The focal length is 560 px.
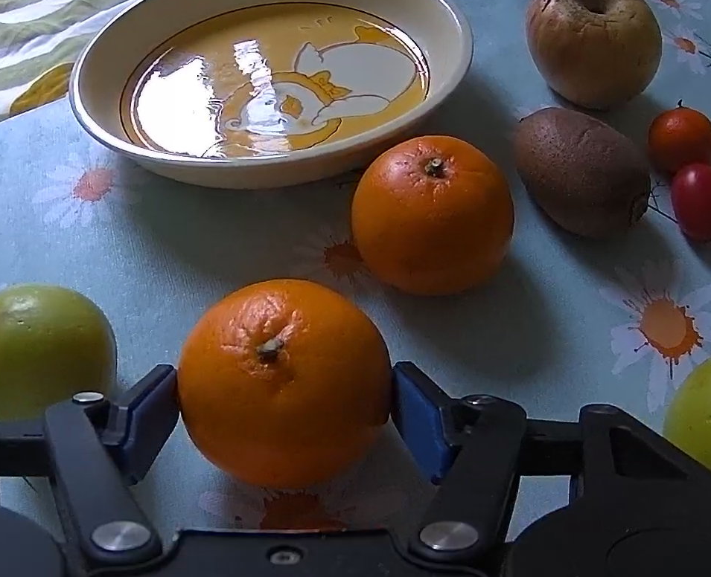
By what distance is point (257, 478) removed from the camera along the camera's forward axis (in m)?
0.135

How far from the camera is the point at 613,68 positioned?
228mm

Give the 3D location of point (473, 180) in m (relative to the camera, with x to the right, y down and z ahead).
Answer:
(0.040, -0.036, 0.181)

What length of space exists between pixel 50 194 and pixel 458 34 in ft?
0.702

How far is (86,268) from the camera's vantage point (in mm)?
211

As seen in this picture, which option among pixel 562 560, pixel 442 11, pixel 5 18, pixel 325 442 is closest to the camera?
pixel 562 560

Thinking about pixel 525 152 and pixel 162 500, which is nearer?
pixel 162 500

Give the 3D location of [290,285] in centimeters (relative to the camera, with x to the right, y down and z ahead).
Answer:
(-1.7, -0.1, 14.7)

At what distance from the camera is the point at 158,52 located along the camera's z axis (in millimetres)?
284

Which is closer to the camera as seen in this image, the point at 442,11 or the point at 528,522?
the point at 528,522

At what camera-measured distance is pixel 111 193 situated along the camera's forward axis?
235 mm

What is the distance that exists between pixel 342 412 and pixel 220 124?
17.2 cm

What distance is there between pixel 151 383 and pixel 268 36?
237 mm

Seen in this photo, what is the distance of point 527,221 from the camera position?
223 mm

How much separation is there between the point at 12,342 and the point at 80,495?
95 millimetres

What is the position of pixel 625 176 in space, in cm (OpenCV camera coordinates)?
(10.7, -4.1, 19.5)

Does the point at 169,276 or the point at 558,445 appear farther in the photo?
the point at 169,276

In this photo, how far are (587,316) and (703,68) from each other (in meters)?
0.236

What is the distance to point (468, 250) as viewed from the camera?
0.594 ft

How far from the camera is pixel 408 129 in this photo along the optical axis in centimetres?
20.8

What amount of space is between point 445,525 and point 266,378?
0.069 m

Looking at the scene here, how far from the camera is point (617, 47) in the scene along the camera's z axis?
0.221m

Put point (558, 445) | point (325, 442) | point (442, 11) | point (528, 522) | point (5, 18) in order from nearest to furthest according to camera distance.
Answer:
point (558, 445) < point (325, 442) < point (528, 522) < point (442, 11) < point (5, 18)
